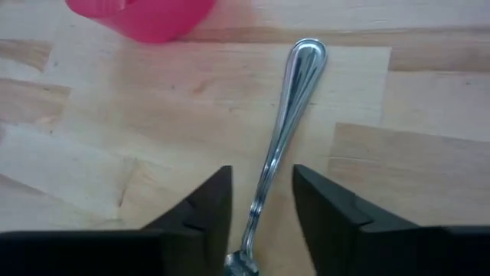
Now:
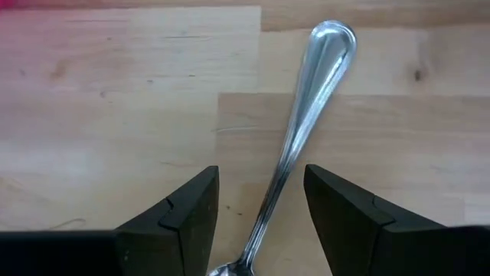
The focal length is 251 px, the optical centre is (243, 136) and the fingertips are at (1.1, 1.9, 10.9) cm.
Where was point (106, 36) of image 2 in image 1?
[242, 64]
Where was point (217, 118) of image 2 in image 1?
[332, 146]
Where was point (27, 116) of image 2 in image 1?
[170, 120]
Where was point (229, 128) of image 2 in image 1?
[343, 157]
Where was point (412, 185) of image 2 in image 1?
out of view
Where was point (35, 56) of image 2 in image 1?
[185, 76]
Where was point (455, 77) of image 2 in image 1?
out of view
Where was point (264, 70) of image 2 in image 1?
[389, 107]
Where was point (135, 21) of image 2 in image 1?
[270, 54]
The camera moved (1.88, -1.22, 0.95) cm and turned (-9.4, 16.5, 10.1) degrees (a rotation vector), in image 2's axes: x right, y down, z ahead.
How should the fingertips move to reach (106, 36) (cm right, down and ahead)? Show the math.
Match in image 1: (242, 64)
Lens distortion: small
Corrected for the turn = (242, 64) rotated by (9.4, -16.5, -10.1) degrees = (147, 20)
Parallax in x = 147 - 106 = 41 px
Pixels from centre = 147 - 243 = -96 px
Depth = (focal length × move right - pixels from centre × move ahead) / parallax = (251 × 1.88 - (-96) × 0.95) / 41 = (471.88 - (-91.2)) / 41 = 563.08 / 41 = 13.7 cm
Right of the camera = (x - centre x) × depth / focal length = (106 - 243) × 13.7 / 251 = -7.5 cm
Down from the camera = (y - centre y) × depth / focal length = (36 - 136) × 13.7 / 251 = -5.5 cm
Offset = (right, down, depth) - fingertips = (-7.5, -5.5, 13.7) - (1.1, 1.9, 10.9) = (-8.6, -7.4, 2.8) cm
Between the fingers? no
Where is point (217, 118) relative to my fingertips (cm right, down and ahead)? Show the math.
Match in image 1: (332, 146)
Lens distortion: small
Corrected for the turn = (332, 146) rotated by (9.4, -16.5, -10.1) degrees = (254, 96)
Parallax in x = 254 - 217 = 37 px
Pixels from centre = 254 - 243 = 11 px
Depth = (focal length × move right - pixels from centre × move ahead) / parallax = (251 × 1.88 - 11 × 0.95) / 37 = (471.88 - 10.45) / 37 = 461.43 / 37 = 12.5 cm
Right of the camera = (x - centre x) × depth / focal length = (217 - 243) × 12.5 / 251 = -1.3 cm
Down from the camera = (y - centre y) × depth / focal length = (118 - 136) × 12.5 / 251 = -0.9 cm
Offset = (right, down, depth) - fingertips = (-1.3, -0.9, 12.5) - (1.1, 1.9, 10.9) = (-2.4, -2.8, 1.6) cm
Between the fingers? no
